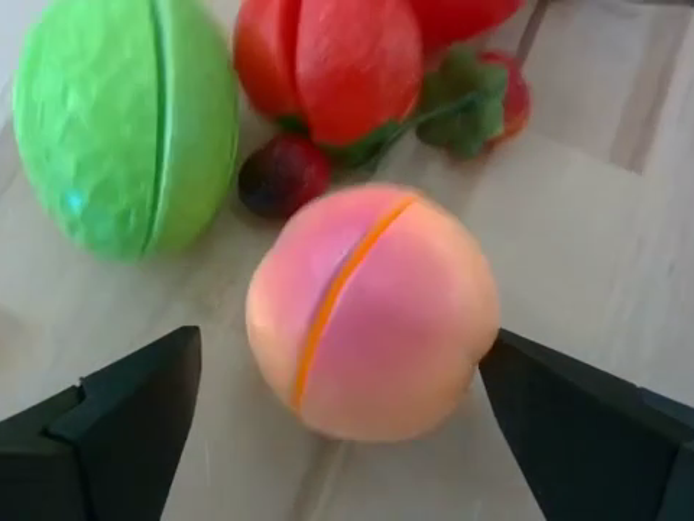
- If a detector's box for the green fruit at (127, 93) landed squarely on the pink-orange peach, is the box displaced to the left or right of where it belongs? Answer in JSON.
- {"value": "right"}
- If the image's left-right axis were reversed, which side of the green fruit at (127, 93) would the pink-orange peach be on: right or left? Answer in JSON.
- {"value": "left"}
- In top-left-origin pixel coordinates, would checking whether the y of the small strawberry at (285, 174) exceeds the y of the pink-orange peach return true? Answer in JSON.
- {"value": "no"}
